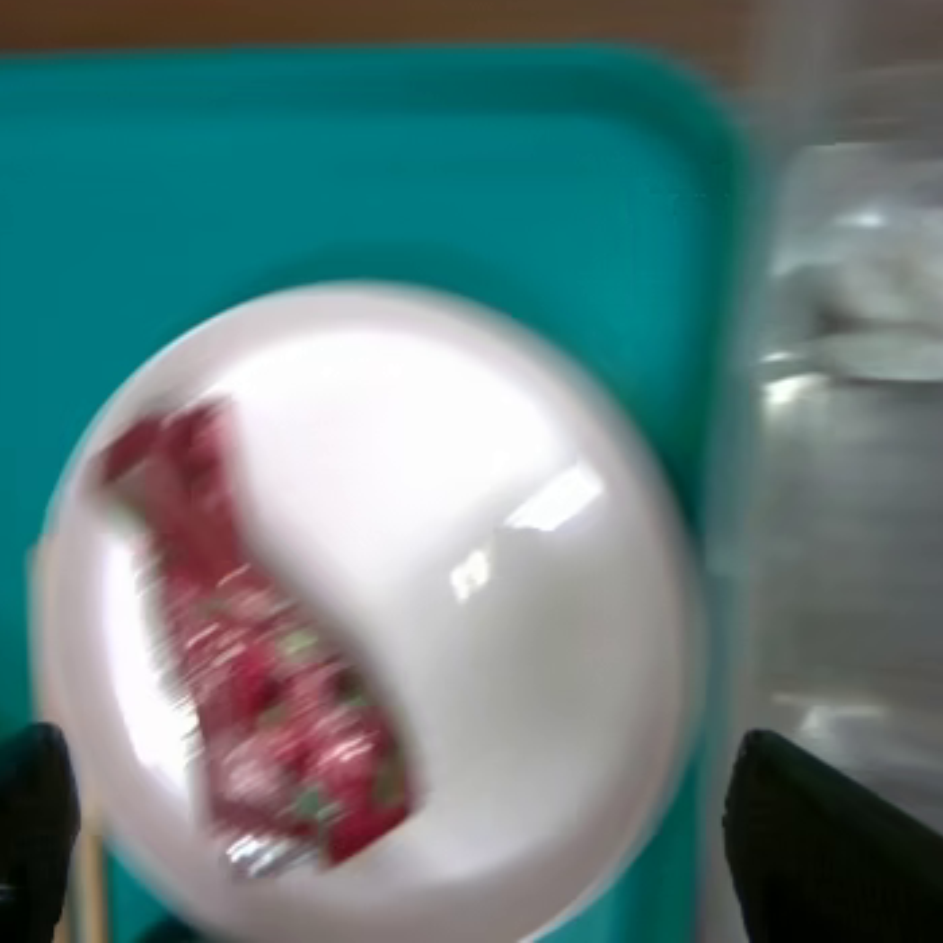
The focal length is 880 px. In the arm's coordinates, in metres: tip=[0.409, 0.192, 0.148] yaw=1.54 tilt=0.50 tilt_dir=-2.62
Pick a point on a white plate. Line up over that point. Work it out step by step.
White plate: pixel (462, 515)
Spot straight below the gripper: (549, 584)
Offset right in the picture: about -0.025 m
Offset up in the picture: about 0.017 m
Picture right, in the arm's axes = (cos(yaw), sin(yaw)) = (cos(1.54), sin(1.54)) = (0.031, 1.000)
Picture up, in the arm's axes = (-sin(yaw), cos(yaw)) = (-1.000, 0.031)
Move = offset right * picture right + offset up * picture up = -0.025 * (0.031, 1.000) + 0.017 * (-1.000, 0.031) = (-0.018, -0.024) m
Target = tip + move = (0.409, 0.192) + (-0.018, -0.024) = (0.391, 0.168) m
Length of the move = sqrt((-0.018)^2 + (-0.024)^2) = 0.030 m
Lined up already (within 0.02 m)? 0.030 >= 0.02, so no
